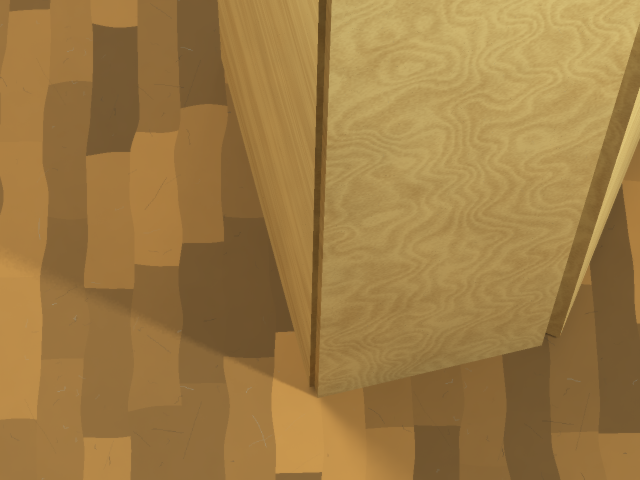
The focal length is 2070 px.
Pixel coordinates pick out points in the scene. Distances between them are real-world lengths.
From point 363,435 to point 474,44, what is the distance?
0.446m

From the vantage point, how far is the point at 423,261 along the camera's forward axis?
1.206m

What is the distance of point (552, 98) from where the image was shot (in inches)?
41.47

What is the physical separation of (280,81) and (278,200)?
171mm

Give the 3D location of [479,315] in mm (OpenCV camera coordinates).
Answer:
(101, 48, 1311)

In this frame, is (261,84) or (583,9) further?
(261,84)

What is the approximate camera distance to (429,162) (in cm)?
108.5

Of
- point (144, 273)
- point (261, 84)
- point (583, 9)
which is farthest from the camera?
point (144, 273)

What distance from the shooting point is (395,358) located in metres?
1.343

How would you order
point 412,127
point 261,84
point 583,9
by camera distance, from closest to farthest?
point 583,9, point 412,127, point 261,84

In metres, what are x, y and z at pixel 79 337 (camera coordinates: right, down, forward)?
(-0.161, 0.065, 1.390)

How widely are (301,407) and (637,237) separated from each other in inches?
10.32

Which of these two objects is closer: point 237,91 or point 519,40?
point 519,40

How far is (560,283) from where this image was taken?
131.6 centimetres

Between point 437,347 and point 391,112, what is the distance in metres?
0.351

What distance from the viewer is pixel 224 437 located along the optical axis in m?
1.363

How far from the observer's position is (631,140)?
128.2 cm

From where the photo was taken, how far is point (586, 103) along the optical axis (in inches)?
42.08

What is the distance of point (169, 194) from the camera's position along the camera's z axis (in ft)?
4.706

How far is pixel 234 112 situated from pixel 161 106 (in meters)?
0.052

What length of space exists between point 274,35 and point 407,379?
33.9 centimetres

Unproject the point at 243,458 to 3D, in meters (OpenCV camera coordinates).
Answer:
(-0.050, 0.143, 1.357)
